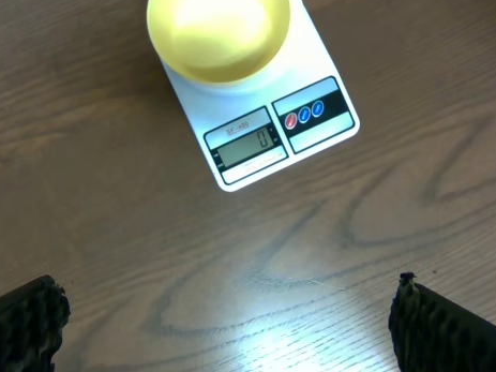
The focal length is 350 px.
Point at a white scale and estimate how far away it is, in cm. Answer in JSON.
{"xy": [266, 121], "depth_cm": 33.6}
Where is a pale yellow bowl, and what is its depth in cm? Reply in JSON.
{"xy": [219, 25], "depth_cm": 32.1}
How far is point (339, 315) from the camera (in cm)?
33.9
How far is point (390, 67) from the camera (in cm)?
35.9
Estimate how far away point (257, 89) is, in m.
0.335
